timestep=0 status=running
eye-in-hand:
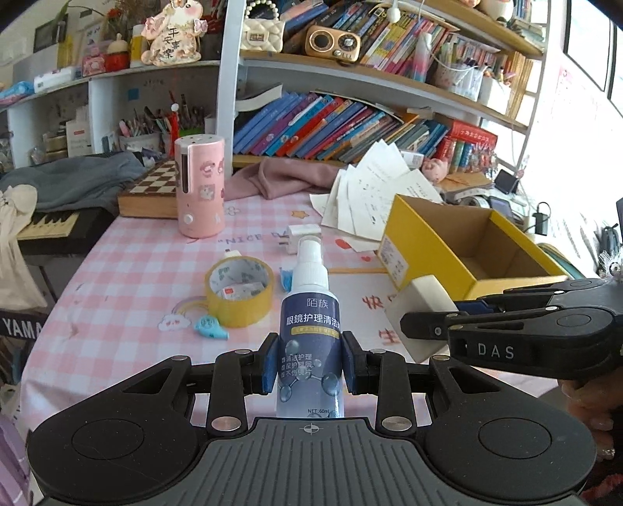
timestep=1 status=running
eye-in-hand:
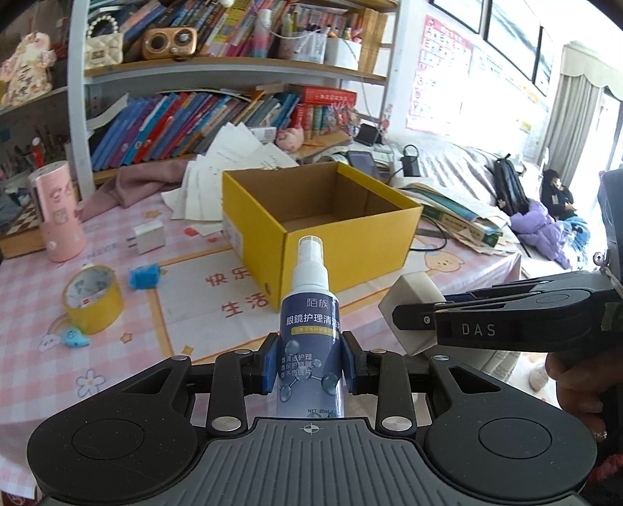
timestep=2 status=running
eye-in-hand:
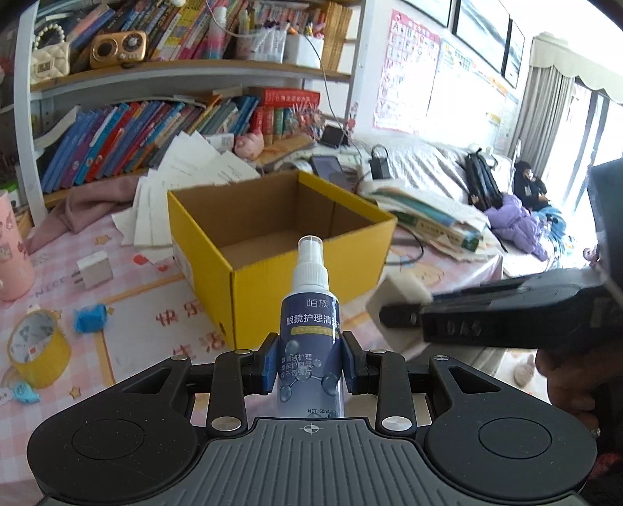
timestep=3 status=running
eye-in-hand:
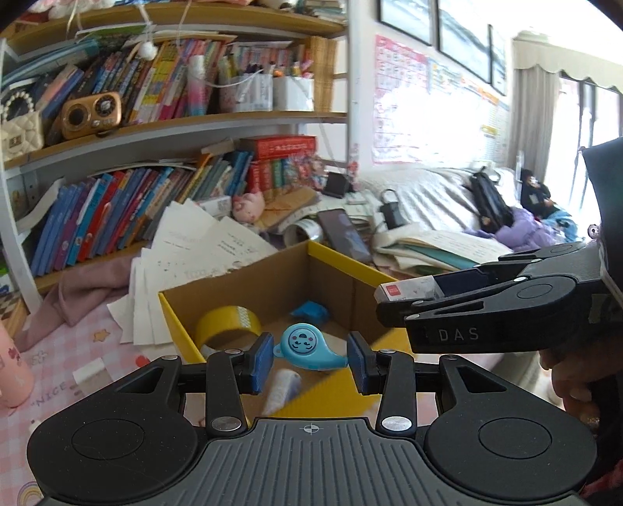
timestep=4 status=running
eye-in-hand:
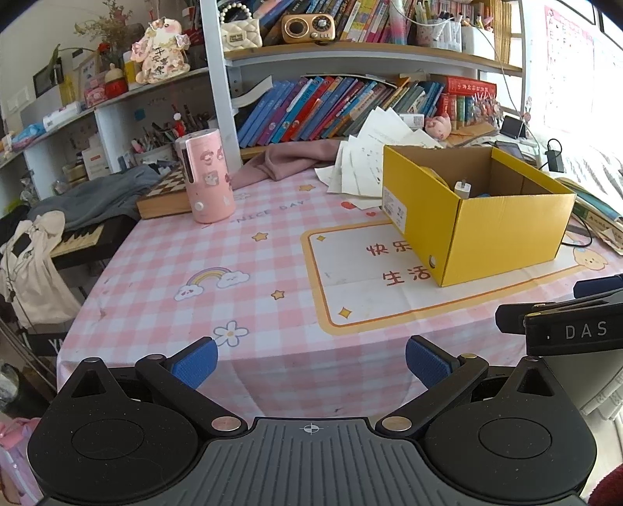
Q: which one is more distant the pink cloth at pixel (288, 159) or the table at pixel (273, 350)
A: pink cloth
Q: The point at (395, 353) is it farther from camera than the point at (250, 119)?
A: Nope.
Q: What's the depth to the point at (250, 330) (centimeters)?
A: 30.5
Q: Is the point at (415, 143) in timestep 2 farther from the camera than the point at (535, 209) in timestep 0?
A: Yep.
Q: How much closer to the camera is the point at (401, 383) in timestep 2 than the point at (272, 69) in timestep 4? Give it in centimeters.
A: 71.9
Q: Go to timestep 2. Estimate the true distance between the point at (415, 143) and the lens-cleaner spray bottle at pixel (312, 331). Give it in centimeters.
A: 152.6
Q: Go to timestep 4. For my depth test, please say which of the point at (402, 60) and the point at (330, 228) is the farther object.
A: point at (402, 60)
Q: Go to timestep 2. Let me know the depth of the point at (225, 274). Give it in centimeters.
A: 24.5
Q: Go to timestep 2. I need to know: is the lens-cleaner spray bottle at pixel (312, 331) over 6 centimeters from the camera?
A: Yep.
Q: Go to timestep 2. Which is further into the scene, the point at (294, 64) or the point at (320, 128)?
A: point at (320, 128)
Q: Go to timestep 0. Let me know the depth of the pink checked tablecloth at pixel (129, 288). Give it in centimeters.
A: 34.8
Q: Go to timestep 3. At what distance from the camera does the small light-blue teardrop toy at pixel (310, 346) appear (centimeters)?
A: 14.7
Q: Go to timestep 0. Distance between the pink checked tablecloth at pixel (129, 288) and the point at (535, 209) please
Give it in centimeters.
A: 100.1
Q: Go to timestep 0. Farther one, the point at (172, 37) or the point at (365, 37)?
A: point at (365, 37)
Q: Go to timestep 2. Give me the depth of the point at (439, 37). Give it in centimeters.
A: 121.1
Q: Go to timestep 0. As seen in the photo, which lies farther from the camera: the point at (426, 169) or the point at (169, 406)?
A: point at (426, 169)
